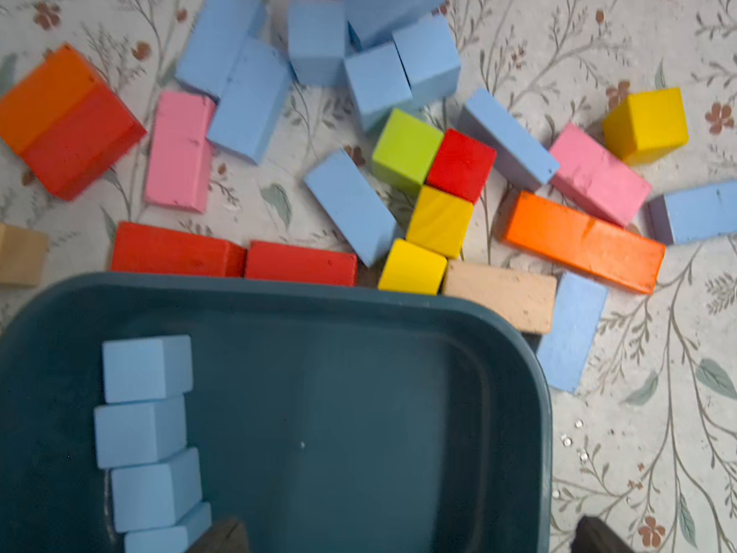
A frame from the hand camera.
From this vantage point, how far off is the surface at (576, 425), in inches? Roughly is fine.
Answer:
9 in or so.
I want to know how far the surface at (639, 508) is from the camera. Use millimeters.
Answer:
217 mm from the camera.
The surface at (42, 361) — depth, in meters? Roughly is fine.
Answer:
Approximately 0.20 m.
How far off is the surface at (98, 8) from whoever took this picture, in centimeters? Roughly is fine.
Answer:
Approximately 27 cm.
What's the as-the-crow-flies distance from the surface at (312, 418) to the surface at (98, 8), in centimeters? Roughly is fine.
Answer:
Looks like 25 cm.
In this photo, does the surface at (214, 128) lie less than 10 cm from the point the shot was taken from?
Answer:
no
